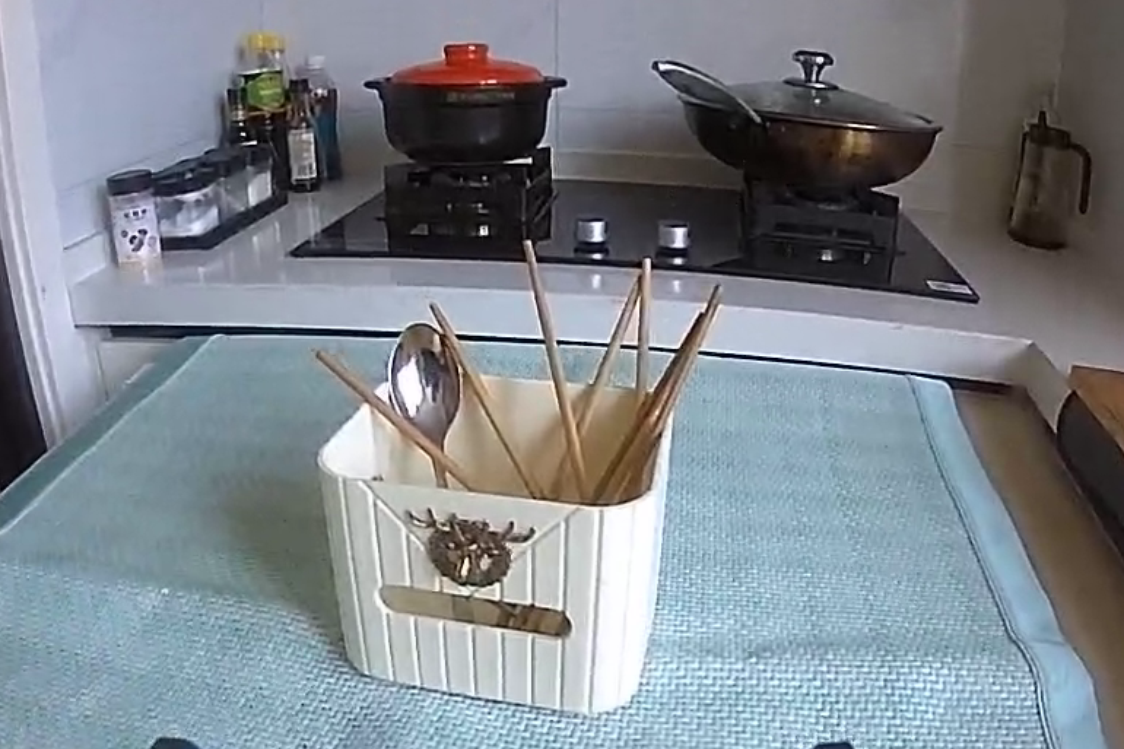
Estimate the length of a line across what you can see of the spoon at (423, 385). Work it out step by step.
Actual size ≈ 5.1 cm
Opposite edges: (411, 423), (440, 337)
Size in pixels = √((440 - 411)² + (423 - 337)²) = 91 px
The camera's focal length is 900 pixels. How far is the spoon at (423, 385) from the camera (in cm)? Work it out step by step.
Depth = focal length × actual size / size in pixels = 900 × 5.1 / 91 = 50.4 cm
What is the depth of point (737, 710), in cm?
44.6
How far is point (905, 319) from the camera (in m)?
0.778
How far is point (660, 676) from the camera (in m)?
0.472
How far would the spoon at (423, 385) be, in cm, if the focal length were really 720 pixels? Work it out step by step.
Depth = focal length × actual size / size in pixels = 720 × 5.1 / 91 = 40.4 cm
